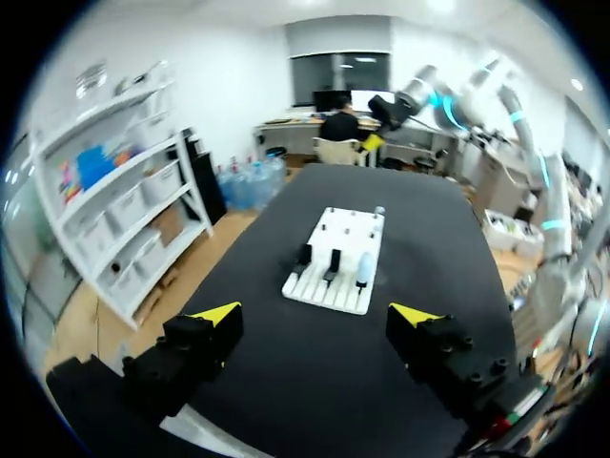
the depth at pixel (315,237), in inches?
That's 18.6 in.
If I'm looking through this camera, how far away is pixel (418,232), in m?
Looks like 0.467 m.
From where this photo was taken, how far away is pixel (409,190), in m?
About 0.640 m.
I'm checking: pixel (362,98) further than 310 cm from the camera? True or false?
false
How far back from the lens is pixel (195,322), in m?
0.070 m or so.
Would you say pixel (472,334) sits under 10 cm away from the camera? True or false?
false
